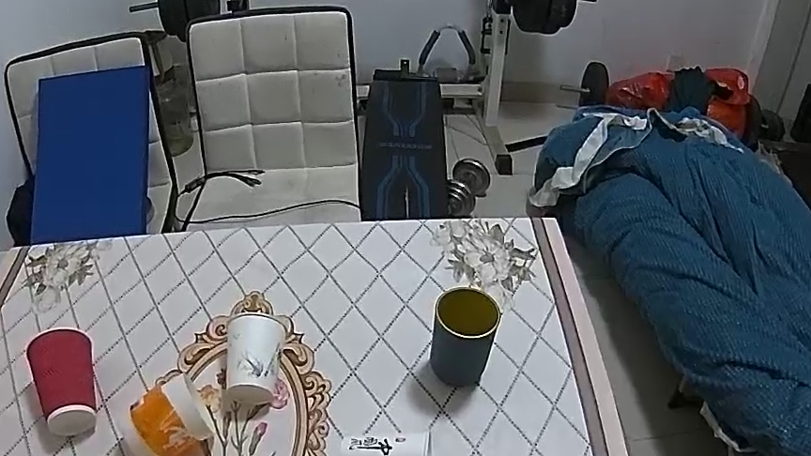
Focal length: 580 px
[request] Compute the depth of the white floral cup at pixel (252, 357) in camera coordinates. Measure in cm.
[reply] The white floral cup at pixel (252, 357) sits about 63.1 cm away.
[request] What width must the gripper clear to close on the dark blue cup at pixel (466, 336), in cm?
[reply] About 6.5 cm, judging by the image.
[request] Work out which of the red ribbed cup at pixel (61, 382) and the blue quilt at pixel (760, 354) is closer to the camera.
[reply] Going with the red ribbed cup.
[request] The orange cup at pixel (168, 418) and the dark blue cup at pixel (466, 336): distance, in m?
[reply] Roughly 0.334 m.
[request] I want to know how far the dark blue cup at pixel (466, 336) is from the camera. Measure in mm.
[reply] Roughly 637 mm from the viewpoint.
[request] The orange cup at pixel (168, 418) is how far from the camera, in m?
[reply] About 0.571 m.
